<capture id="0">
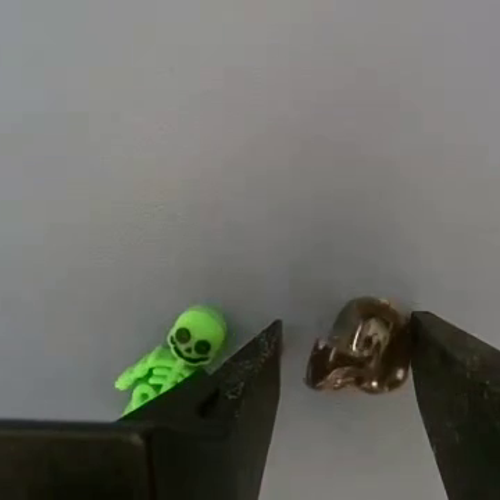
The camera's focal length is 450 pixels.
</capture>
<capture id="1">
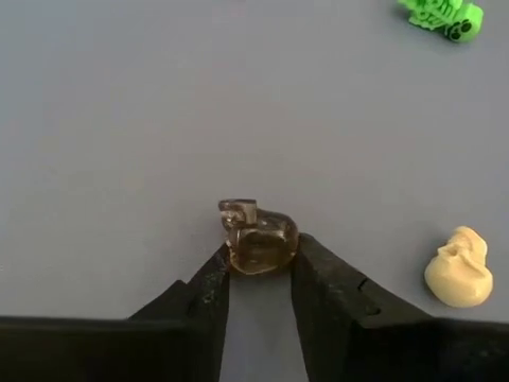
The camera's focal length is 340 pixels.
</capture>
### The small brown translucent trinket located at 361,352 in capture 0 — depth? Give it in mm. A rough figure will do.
approximately 96 millimeters

